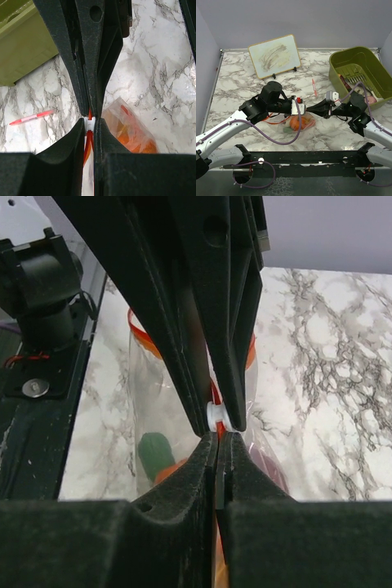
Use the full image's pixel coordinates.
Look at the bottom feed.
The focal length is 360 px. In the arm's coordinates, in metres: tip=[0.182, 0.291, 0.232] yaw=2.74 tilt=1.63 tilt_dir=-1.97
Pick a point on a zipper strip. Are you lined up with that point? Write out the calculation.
Zipper strip: pixel (219, 428)
Where the gripper would land if it went straight down: (193, 585)
Offset right in the picture ≈ -0.002 m
Offset up in the picture ≈ 0.001 m
Picture right, in the arm's axes = (cos(yaw), sin(yaw)) = (cos(2.74), sin(2.74)) = (-0.920, 0.391)
Picture up, in the arm's axes = (-sin(yaw), cos(yaw)) = (-0.391, -0.920)
Move = offset right · picture right + offset up · picture up = -0.002 · (-0.920, 0.391) + 0.001 · (-0.391, -0.920) = (0.001, -0.002) m
Target = tip + move = (0.182, 0.291) + (0.001, -0.002) = (0.183, 0.289) m
Distance to move = √(0.001² + (-0.002)²) = 0.002 m
Lined up (within 0.02 m)? 0.002 < 0.02, so yes
